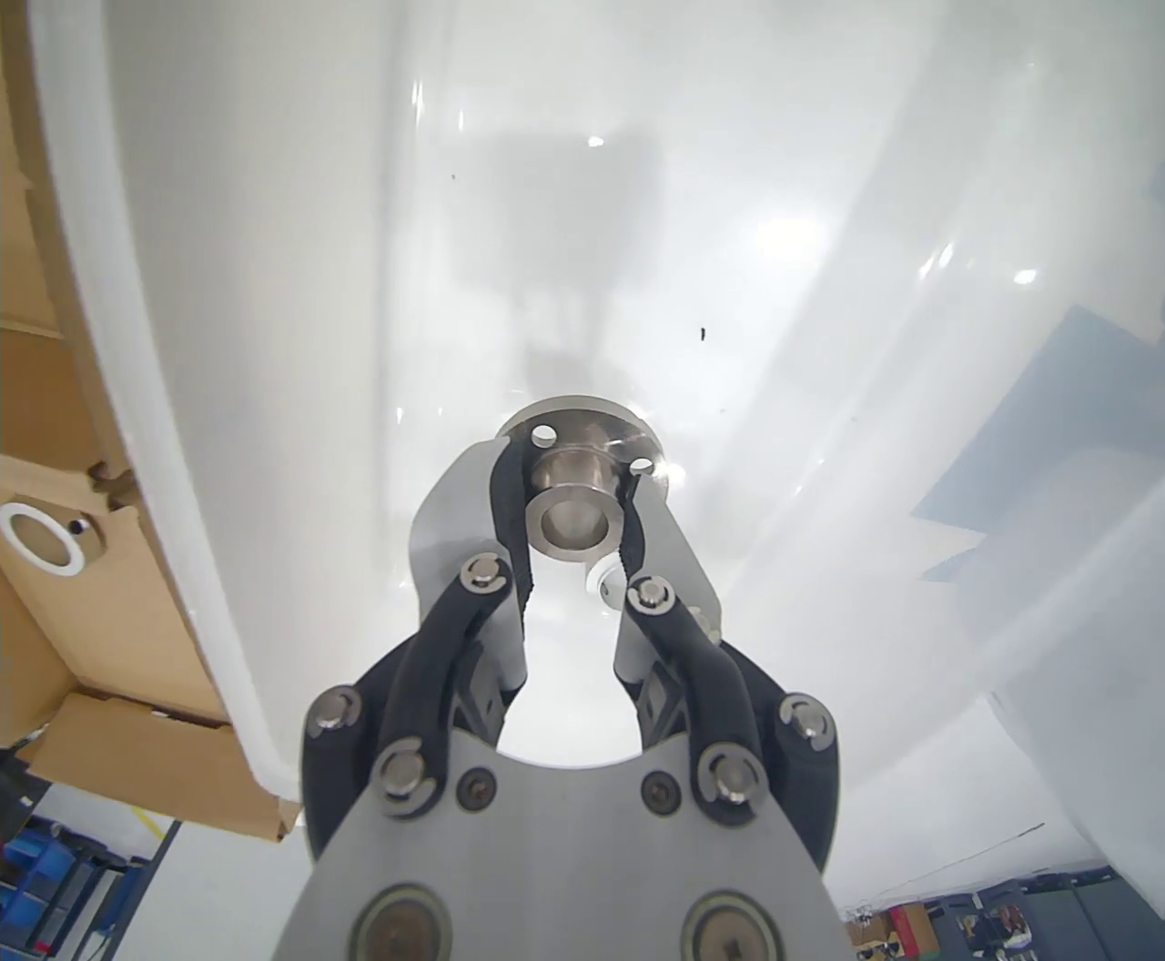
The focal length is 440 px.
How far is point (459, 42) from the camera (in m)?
0.109
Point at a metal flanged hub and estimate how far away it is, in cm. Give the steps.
Position in the image: (584, 449)
Opposite edges: (567, 396), (611, 552)
Size in the image = √((611 − 567)² + (552 − 396)²) = 162 px
Actual size ≈ 4.9 cm
Distance from the camera = focal length × actual size / size in the image = 440 × 4.9 / 162 = 13.3 cm
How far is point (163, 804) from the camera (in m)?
0.282
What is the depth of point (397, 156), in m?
0.124
